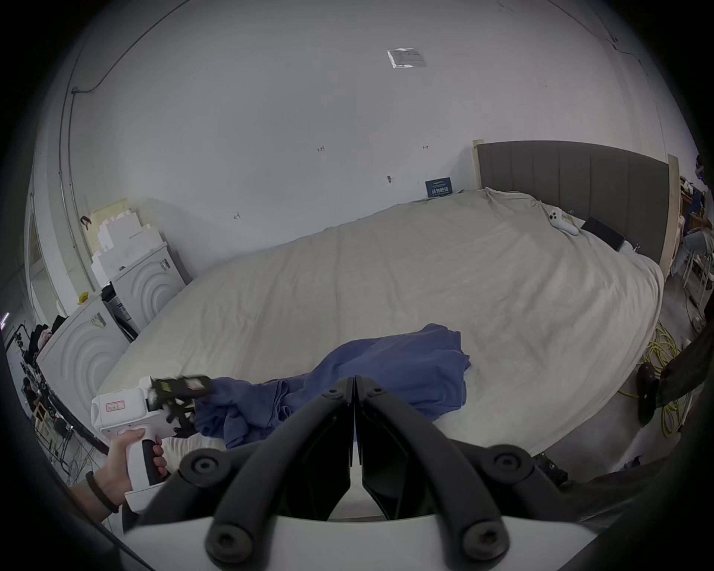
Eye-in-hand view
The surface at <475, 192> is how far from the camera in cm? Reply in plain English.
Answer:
Estimated at 101.3 cm.
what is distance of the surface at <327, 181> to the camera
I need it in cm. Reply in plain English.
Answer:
Estimated at 114.6 cm.
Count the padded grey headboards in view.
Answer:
one headboard
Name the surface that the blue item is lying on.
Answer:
a bed with a pale sheet
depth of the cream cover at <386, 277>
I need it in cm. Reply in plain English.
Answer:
Around 52.8 cm.
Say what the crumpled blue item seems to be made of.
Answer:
It seems to be made of soft fabric.
